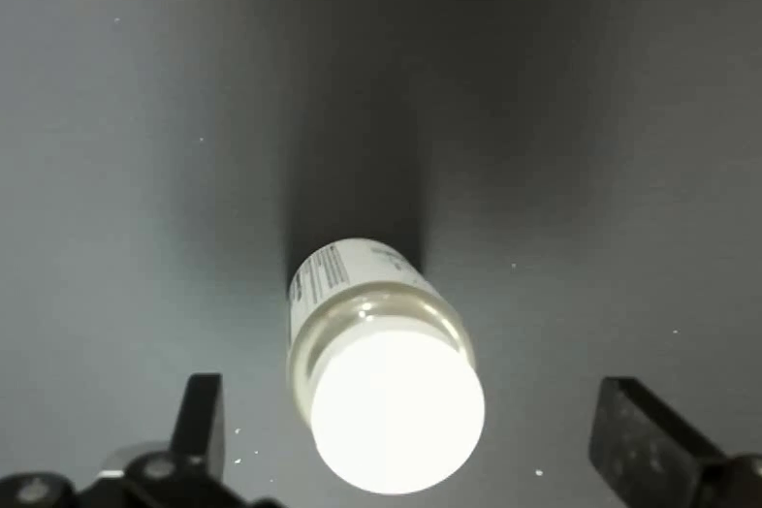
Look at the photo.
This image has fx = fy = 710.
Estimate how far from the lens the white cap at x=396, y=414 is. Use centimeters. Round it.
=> 17 centimeters
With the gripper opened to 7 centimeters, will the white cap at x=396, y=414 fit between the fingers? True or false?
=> true
